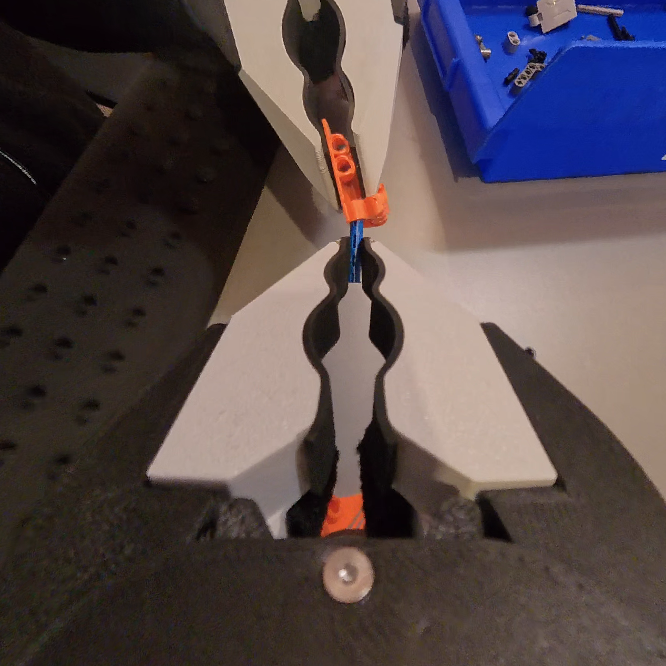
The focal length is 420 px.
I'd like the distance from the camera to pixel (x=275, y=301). 10.1 centimetres.
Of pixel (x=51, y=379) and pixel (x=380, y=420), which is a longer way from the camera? Pixel (x=51, y=379).
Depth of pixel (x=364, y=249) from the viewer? 12.7 centimetres.
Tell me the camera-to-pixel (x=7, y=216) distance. 20.2 centimetres.
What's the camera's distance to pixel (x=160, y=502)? 6.5 centimetres.
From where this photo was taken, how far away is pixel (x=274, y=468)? 7.0 centimetres.
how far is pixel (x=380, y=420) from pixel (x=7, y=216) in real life 21.7 centimetres.
